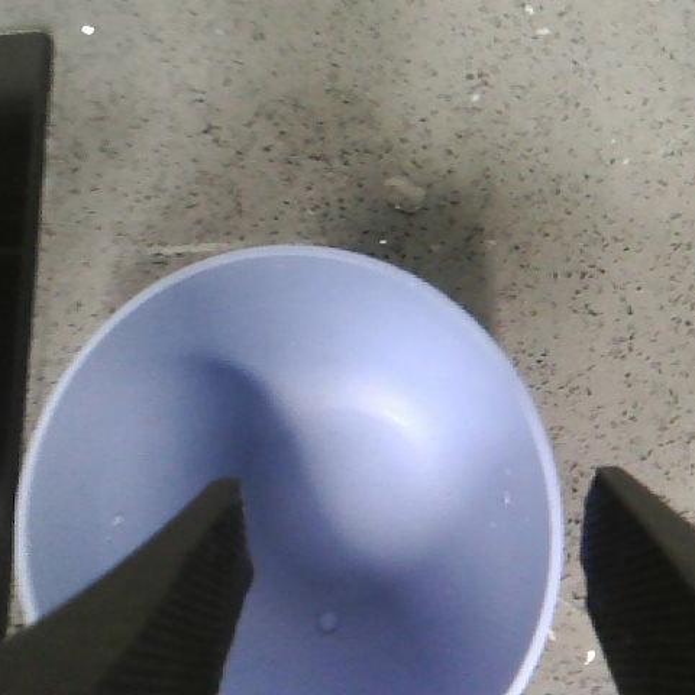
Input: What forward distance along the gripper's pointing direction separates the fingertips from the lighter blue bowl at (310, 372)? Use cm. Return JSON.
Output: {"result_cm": 13.4}
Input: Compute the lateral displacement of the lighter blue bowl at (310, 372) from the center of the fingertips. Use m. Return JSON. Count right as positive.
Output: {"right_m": -0.038}
